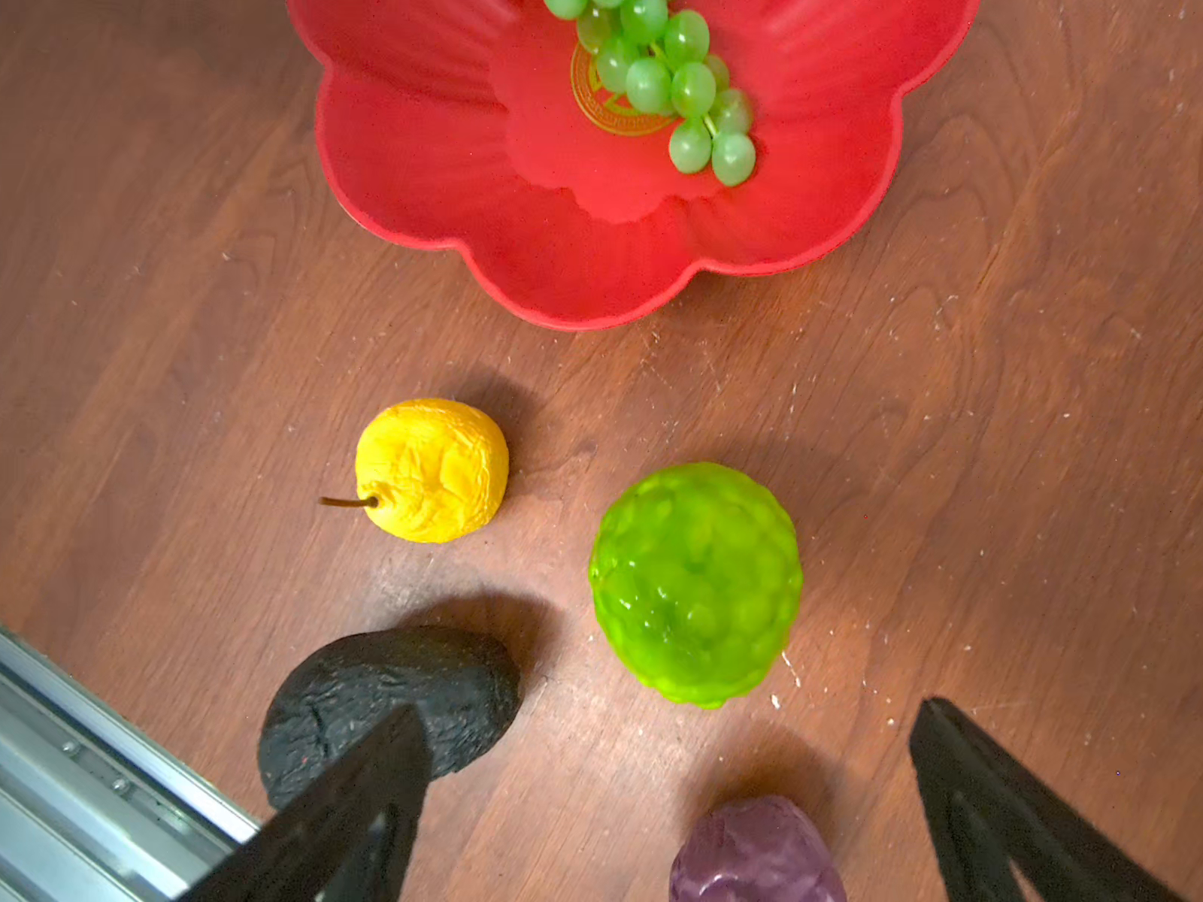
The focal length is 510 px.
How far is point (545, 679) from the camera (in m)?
0.22
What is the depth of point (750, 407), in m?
0.22
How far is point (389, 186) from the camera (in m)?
0.20
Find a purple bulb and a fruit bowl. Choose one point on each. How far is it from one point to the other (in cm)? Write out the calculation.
Purple bulb: pixel (752, 856), depth: about 16.9 cm
Fruit bowl: pixel (481, 152), depth: about 23.1 cm
Difference across the image: about 27.7 cm
Depth difference = 23.1 - 16.9 = 6.2 cm
Straight-line distance = sqrt(difference across the image^2 + depth difference^2) = sqrt(27.7^2 + 6.2^2) = 28.4 cm
